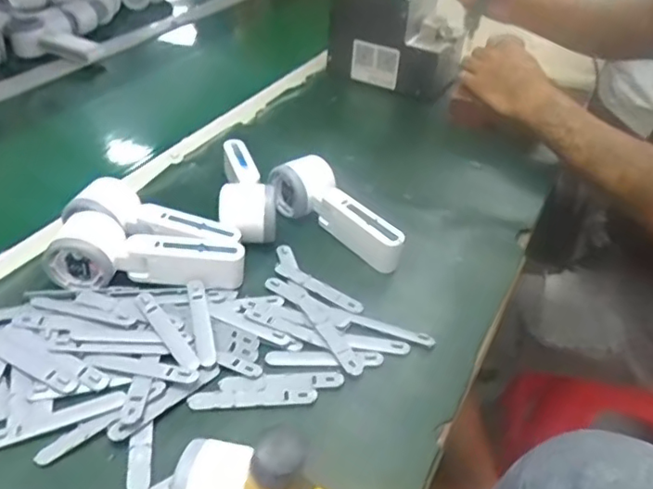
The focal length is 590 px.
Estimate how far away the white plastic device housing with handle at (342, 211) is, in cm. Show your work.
Edges: (278, 165), (393, 271)
True size ≈ 16.1 cm
Apparent size = √((393 − 278)² + (271 − 165)²) = 156 px
Depth = focal length × true size / apparent size = 590 × 16.1 / 156 = 60.9 cm
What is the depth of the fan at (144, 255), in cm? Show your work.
Edges: (46, 249), (245, 249)
True size ≈ 17.9 cm
Apparent size = 245 − 46 = 199 px
Depth = focal length × true size / apparent size = 590 × 17.9 / 199 = 53.1 cm
